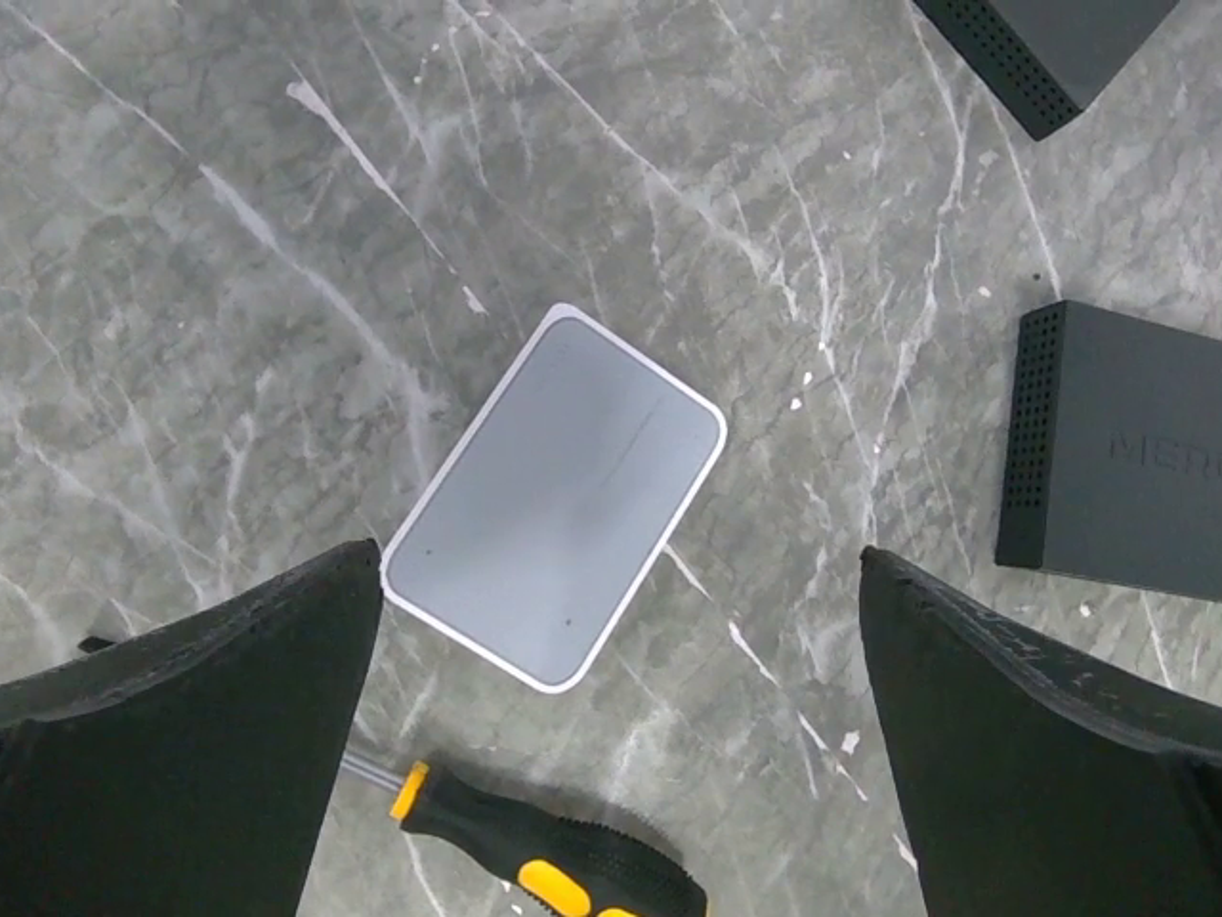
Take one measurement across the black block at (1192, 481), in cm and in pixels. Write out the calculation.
True size: about 9.9 cm
Opposite edges: (1174, 592), (1217, 341)
Size in pixels = sqrt((1217 - 1174)^2 + (592 - 341)^2) = 255 px
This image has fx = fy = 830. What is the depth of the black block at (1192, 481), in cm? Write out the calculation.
Depth = focal length * true size / size in pixels = 830 * 9.9 / 255 = 32.2 cm
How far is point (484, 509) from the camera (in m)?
0.24
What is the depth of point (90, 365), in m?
0.24
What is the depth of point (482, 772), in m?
0.26
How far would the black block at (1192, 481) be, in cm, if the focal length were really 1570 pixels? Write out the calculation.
Depth = focal length * true size / size in pixels = 1570 * 9.9 / 255 = 61.0 cm
